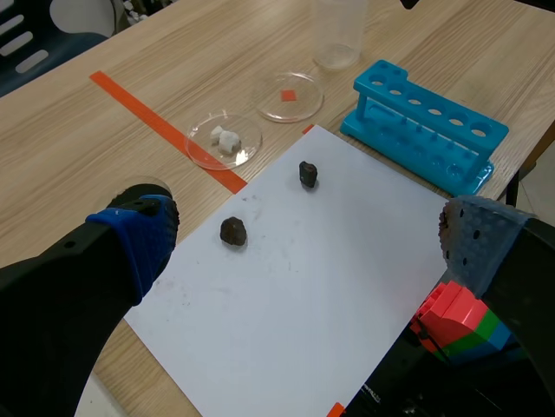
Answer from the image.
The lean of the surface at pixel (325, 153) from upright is 90°.
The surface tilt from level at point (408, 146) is 1°.
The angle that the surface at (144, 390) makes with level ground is 0°.
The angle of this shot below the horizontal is 57°.
